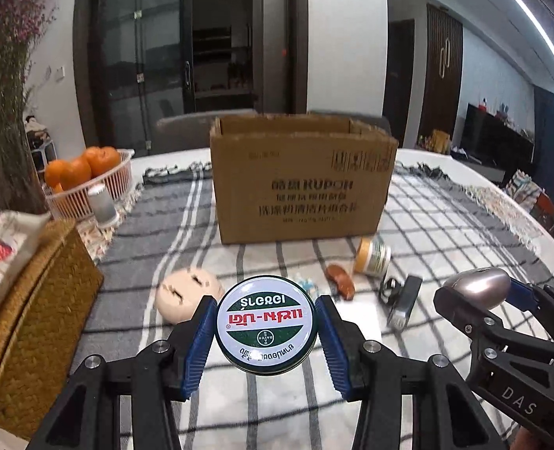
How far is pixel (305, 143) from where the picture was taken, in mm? Estimated at 253 mm.
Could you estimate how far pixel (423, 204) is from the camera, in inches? Depth: 17.9 in.
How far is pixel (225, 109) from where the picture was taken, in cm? Around 313.1 cm.
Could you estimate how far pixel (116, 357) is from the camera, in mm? Pixel (116, 357) sits about 175 mm away.
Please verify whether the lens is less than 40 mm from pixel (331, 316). No.
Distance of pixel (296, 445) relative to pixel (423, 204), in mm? About 495 mm apart.
